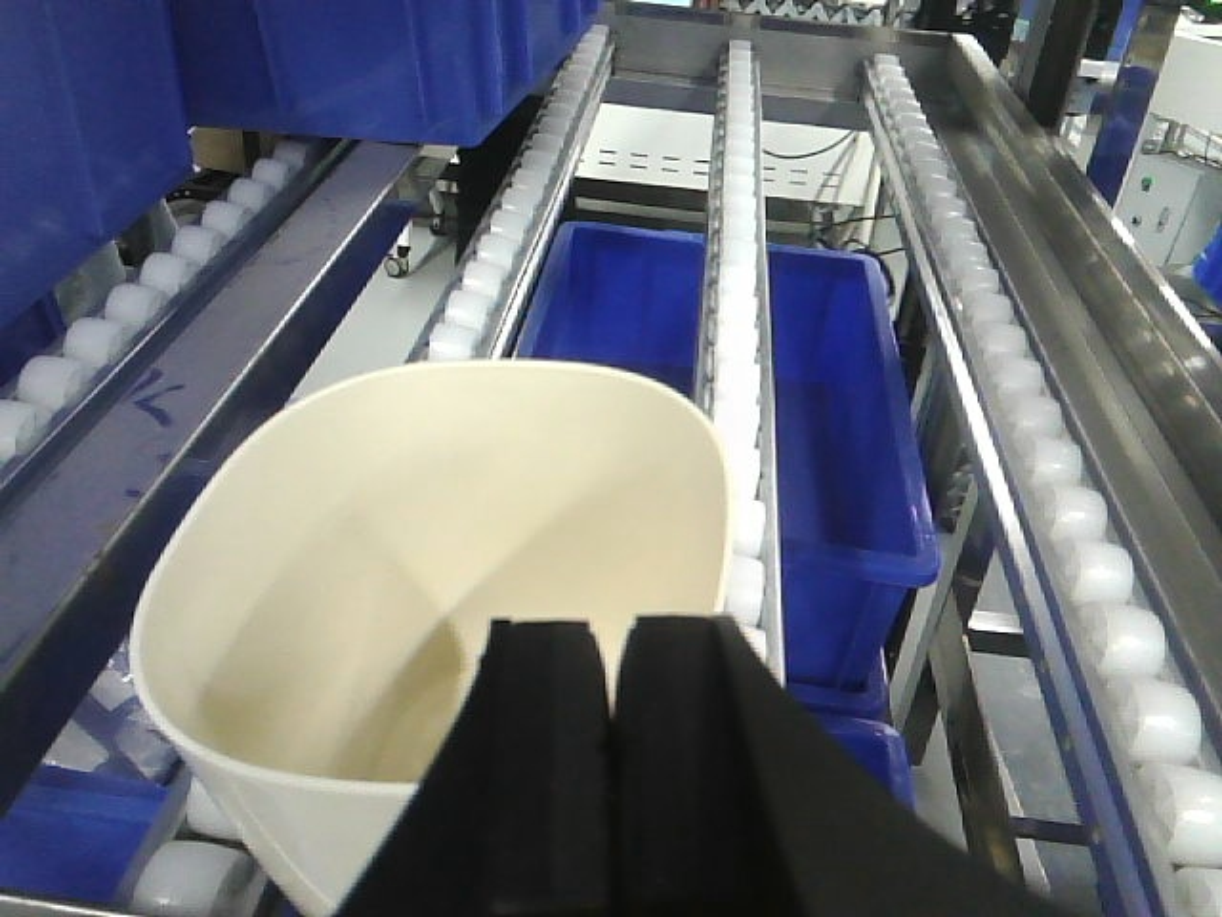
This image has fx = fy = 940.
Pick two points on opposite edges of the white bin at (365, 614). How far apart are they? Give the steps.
Actual size ≈ 14.5 cm
Opposite edges: (181, 755), (665, 388)
Apparent size = √((665 - 181)² + (755 - 388)²) = 607 px
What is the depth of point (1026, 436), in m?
0.47
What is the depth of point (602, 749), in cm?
9.0
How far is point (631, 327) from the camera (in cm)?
107.7
